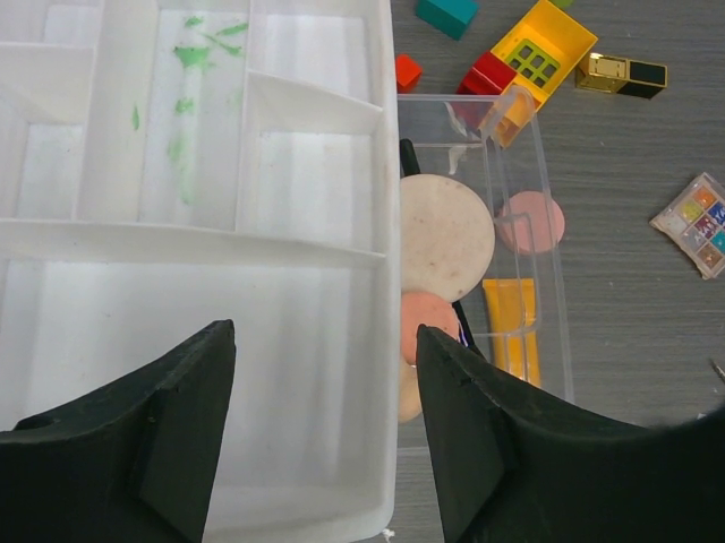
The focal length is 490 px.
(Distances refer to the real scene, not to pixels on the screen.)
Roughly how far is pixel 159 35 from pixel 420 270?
19.7cm

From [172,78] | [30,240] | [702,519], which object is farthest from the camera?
[172,78]

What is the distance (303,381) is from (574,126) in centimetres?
39.4

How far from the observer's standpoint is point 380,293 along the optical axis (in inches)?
7.61

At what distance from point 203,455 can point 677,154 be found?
0.515m

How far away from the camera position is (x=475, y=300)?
42.1cm

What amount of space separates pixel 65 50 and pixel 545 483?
20.5cm

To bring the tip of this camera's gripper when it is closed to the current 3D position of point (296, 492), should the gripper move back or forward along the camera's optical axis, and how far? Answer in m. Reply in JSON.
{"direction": "forward", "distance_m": 0.033}

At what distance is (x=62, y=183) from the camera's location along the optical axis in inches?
8.12

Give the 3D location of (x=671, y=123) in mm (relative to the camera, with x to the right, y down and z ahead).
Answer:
(292, -140, 480)

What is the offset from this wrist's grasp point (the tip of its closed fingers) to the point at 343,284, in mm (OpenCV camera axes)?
(4, -13, 59)

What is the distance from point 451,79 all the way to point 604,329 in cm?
26.4

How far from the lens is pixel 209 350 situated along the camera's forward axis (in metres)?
0.116

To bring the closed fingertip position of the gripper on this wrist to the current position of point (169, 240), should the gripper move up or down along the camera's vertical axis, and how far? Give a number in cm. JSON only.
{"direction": "up", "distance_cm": 3.0}

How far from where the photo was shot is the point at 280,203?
0.214 meters

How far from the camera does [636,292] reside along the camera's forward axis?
0.440m

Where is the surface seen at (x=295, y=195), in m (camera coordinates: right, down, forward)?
(-0.030, -0.034, 0.215)

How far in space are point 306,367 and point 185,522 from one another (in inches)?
4.11

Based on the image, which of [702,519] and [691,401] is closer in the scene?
[702,519]

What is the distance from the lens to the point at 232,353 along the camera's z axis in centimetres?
14.4

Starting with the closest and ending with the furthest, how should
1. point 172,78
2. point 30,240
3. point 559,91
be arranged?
1. point 30,240
2. point 172,78
3. point 559,91

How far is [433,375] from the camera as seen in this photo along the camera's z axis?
0.403 ft

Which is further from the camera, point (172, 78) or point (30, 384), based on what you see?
point (172, 78)

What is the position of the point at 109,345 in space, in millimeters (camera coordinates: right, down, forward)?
(-103, 30, 192)

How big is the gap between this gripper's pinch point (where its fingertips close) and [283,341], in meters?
0.056

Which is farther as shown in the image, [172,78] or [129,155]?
[172,78]

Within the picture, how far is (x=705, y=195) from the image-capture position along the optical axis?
0.462 m
